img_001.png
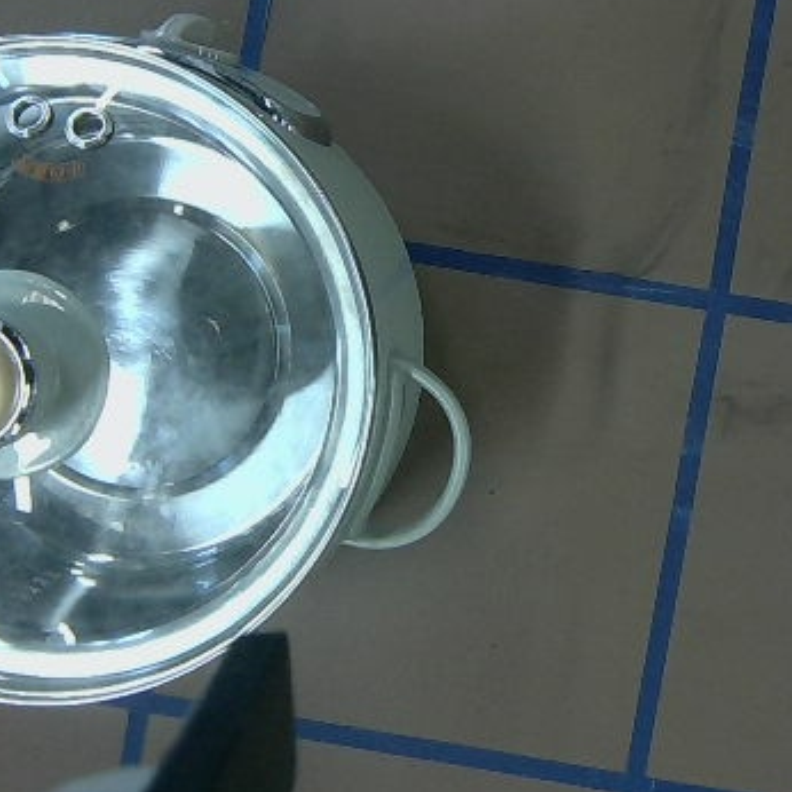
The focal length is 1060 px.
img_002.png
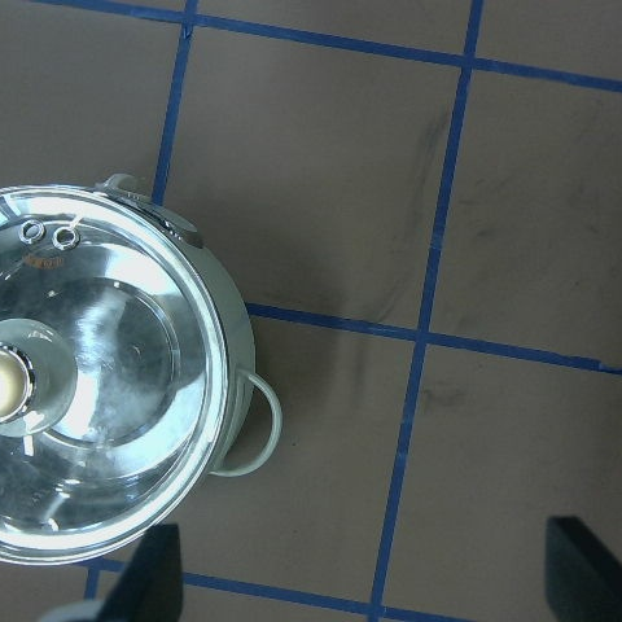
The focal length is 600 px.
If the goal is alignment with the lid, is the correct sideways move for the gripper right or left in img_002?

left

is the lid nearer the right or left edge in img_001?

left

